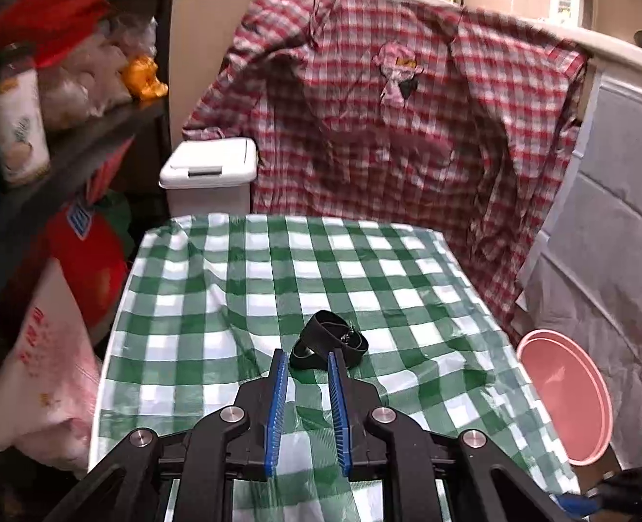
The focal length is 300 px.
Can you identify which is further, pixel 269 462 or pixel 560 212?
pixel 560 212

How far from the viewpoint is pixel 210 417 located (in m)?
0.070

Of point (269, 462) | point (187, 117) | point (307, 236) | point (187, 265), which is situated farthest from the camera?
point (187, 117)

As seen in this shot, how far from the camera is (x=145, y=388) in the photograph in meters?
0.216

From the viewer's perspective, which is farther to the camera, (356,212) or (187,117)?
(356,212)

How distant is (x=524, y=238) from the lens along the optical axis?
21.94 inches

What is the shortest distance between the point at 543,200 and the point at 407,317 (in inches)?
17.85

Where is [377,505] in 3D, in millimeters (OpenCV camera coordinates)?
(46, 186, 169)

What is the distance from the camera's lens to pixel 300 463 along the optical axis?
18.3 centimetres

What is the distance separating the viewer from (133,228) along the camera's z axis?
69.2 cm

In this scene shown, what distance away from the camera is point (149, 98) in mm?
521

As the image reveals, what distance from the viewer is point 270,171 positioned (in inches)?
28.53

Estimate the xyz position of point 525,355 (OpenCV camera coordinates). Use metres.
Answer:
(0.350, 0.152, 0.402)

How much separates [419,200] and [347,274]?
1.352 ft

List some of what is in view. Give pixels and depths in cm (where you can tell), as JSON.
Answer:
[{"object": "black crumpled band", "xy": [328, 341]}, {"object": "plaid shirt", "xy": [405, 112], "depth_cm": 59.9}, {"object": "white lidded bin", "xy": [211, 176], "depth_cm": 51.0}]

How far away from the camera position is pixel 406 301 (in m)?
0.356

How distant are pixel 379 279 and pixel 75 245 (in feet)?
1.483

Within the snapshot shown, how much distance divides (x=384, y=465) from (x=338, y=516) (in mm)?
169
